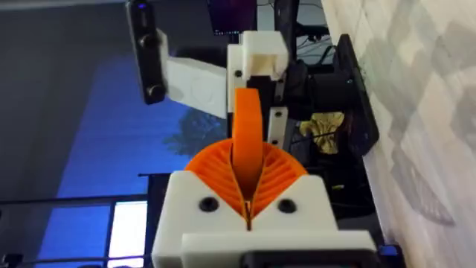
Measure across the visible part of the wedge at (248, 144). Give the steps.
Physical span ≈ 2.0 cm
Edge pixels: (232, 144), (263, 144)
Apparent span = 263 − 232 = 31 px
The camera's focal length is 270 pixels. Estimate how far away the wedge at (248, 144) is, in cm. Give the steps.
Distance from the camera = focal length × physical span / apparent span = 270 × 2.0 / 31 = 17.4 cm
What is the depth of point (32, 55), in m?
2.853
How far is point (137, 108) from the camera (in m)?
2.629
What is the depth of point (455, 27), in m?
0.225
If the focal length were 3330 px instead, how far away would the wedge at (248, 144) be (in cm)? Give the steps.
Distance from the camera = focal length × physical span / apparent span = 3330 × 2.0 / 31 = 214.8 cm
